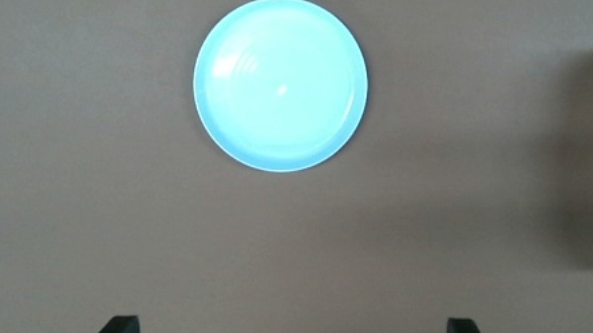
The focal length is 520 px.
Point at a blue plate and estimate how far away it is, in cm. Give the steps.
Position in the image: (281, 82)
Edge pixels: (194, 84), (367, 84)
Span in the image = 367 - 194 = 173 px
Real span ≈ 18.5 cm
Distance = focal length × real span / span in the image = 520 × 18.5 / 173 = 55.6 cm
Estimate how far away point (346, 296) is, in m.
0.603
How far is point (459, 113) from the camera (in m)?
0.585
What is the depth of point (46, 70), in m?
0.562
